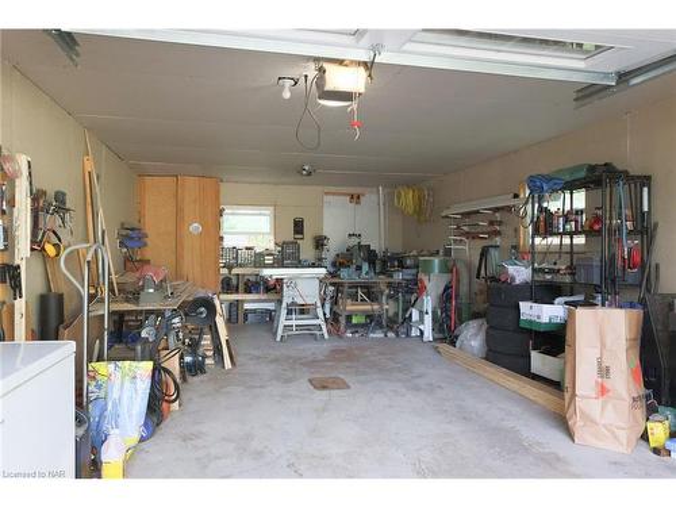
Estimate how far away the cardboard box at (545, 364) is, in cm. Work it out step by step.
Opposite edges: (530, 366), (564, 366)
Actual size ~ 29.0 cm
Size in the image = 564 - 530 = 34 px
Focal length ~ 480 px
Distance = focal length * actual size / size in the image = 480 * 29.0 / 34 = 409.4 cm
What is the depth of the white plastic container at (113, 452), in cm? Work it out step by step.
Opposite edges: (114, 431), (113, 479)
Actual size ~ 24.2 cm
Size in the image = sqrt((114 - 113)**2 + (479 - 431)**2) = 48 px
Distance = focal length * actual size / size in the image = 480 * 24.2 / 48 = 242.0 cm
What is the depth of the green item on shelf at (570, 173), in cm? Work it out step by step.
Opposite edges: (549, 175), (590, 165)
Actual size ~ 36.6 cm
Size in the image = sqrt((590 - 549)**2 + (175 - 165)**2) = 42 px
Distance = focal length * actual size / size in the image = 480 * 36.6 / 42 = 418.3 cm
